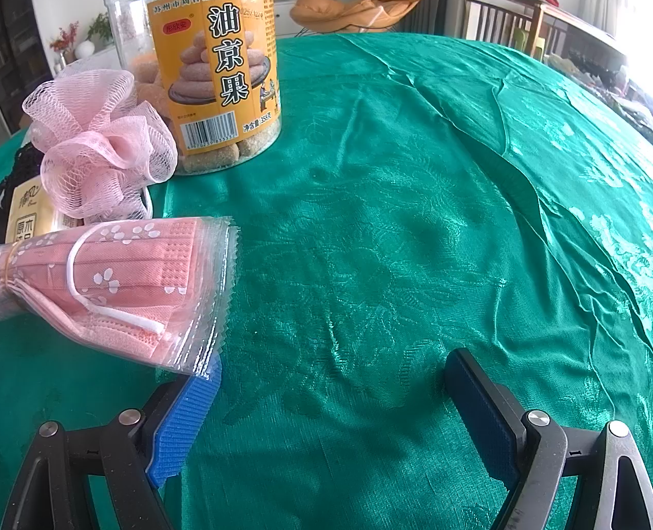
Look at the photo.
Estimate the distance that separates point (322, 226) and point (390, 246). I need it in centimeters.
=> Somewhere around 3.5 centimeters.
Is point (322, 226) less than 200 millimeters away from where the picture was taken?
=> Yes.
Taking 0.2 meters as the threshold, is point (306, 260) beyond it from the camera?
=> No.
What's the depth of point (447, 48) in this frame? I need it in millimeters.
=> Depth: 405 millimeters.
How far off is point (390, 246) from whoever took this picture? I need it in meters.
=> Looks like 0.148 meters.
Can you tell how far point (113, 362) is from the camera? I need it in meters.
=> Somewhere near 0.111 meters.
